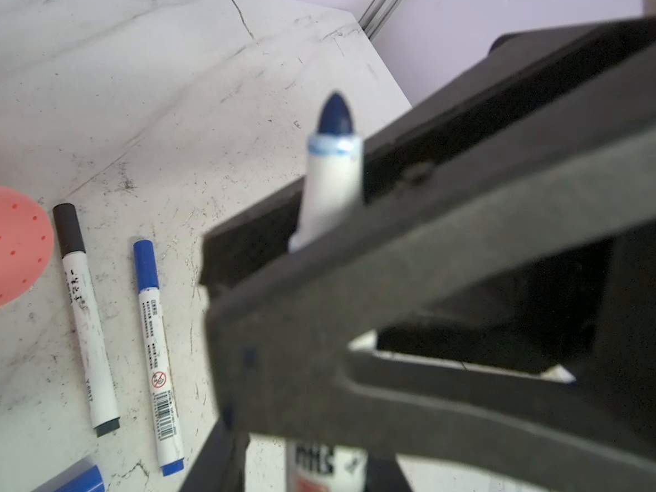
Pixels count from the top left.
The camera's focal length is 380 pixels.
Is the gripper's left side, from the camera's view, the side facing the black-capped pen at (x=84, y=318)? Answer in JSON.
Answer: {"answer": "yes"}
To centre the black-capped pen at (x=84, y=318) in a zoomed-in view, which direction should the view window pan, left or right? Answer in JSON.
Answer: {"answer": "left"}
